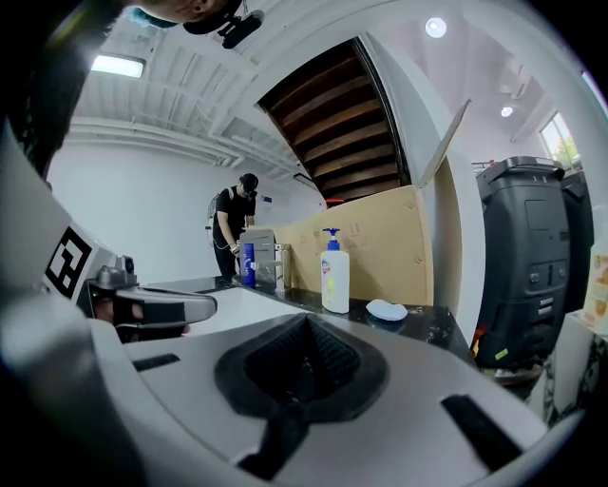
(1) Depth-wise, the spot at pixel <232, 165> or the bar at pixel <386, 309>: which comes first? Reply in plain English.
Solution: I'd say the bar at pixel <386, 309>.
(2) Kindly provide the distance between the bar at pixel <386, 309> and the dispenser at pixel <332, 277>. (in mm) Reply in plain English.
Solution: Roughly 137 millimeters in a straight line.
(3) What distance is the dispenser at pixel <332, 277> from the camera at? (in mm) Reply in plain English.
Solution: The dispenser at pixel <332, 277> sits about 322 millimeters away.
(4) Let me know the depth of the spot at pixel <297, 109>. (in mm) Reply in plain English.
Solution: Close to 1422 millimeters.
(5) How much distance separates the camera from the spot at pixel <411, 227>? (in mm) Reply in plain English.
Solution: The spot at pixel <411, 227> sits about 278 millimeters away.
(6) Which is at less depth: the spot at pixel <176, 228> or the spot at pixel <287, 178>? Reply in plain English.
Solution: The spot at pixel <176, 228>, I think.
